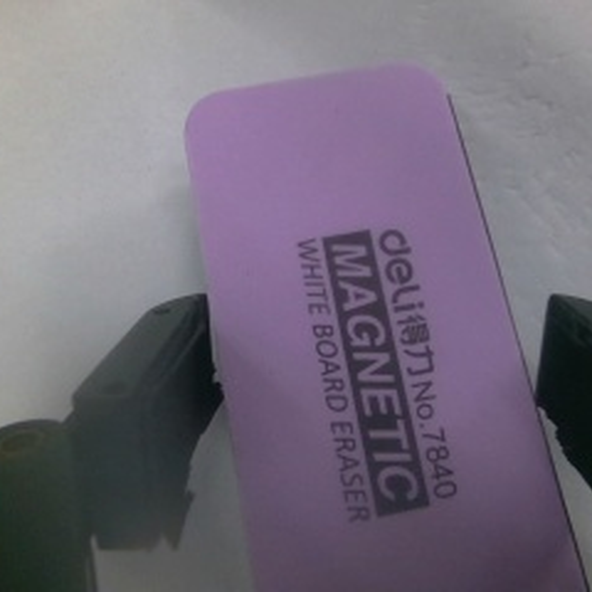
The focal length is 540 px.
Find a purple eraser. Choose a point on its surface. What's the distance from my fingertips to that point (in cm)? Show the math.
Where the fingertips would meet: at (369, 336), depth ≈ 11.2 cm
Purple eraser: at (403, 494), depth ≈ 8.3 cm
Ahead = object depth - fingertip depth = 8.3 - 11.2 = -2.9 cm
Right of the fingertips ≈ 0.3 cm
Down from the fingertips ≈ 2.2 cm
Distance = sqrt(ahead^2 + right^2 + down^2) = sqrt((-2.9)^2 + 0.3^2 + 2.2^2) = 3.7 cm
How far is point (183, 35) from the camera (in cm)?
13.3
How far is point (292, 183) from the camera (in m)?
0.094
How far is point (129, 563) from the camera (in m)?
0.106
